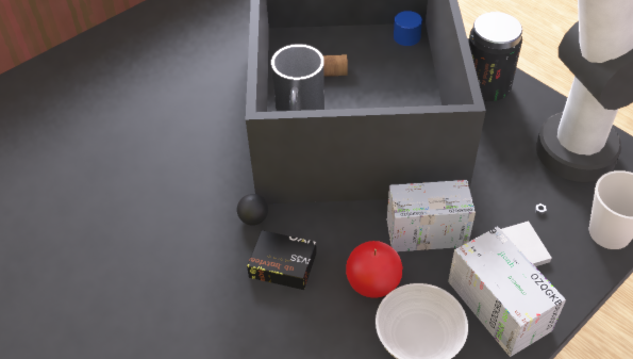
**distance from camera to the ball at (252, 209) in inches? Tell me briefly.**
That's 39.8 inches.

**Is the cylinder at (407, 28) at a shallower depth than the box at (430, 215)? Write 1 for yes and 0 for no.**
0

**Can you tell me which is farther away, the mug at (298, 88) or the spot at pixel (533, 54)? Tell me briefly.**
The spot at pixel (533, 54) lies farther out.

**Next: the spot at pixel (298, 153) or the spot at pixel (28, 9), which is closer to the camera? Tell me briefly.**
It's the spot at pixel (298, 153).

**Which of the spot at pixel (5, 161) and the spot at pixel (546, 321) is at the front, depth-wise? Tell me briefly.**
The spot at pixel (546, 321).

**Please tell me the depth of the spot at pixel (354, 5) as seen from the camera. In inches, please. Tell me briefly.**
The camera is 50.4 inches from the spot at pixel (354, 5).

